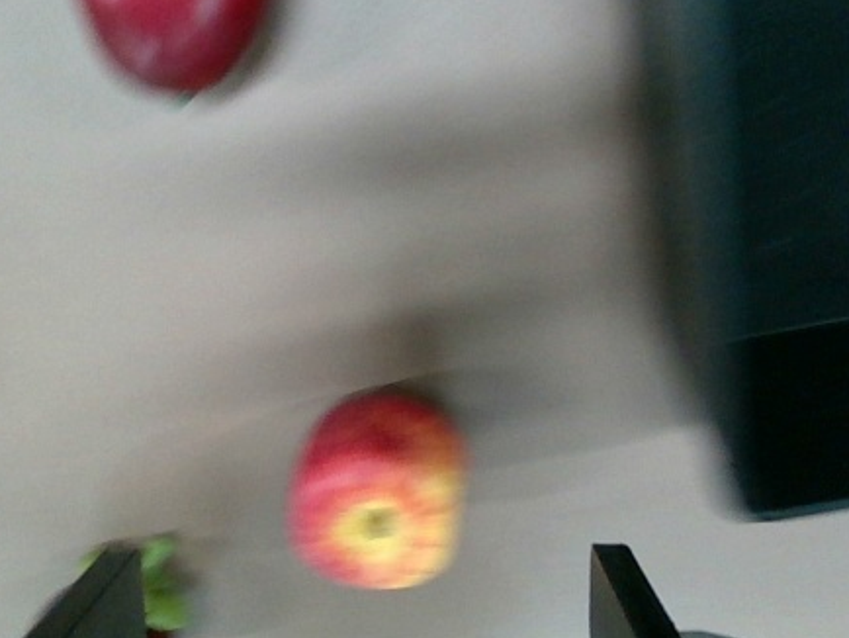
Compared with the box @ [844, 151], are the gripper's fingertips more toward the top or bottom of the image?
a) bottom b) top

a

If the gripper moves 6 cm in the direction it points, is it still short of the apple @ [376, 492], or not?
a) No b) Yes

b

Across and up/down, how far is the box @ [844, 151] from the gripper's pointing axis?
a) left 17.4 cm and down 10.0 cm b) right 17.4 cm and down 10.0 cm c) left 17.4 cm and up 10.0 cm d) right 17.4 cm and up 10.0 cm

d

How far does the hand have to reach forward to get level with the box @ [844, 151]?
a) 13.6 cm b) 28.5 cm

a

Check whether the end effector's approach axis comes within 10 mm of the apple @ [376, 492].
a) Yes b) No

b

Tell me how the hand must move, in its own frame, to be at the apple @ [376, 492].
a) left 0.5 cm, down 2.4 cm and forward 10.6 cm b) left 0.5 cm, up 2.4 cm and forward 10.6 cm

a

